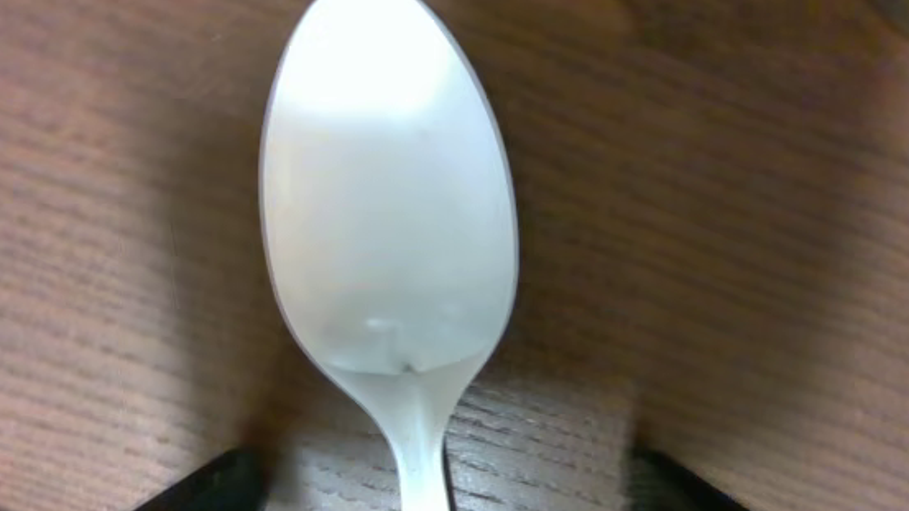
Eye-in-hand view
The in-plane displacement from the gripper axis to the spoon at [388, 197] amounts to 0.006 m to the left and 0.049 m up.
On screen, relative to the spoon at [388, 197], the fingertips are lower.
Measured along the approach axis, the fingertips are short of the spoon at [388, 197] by 0.006 m.
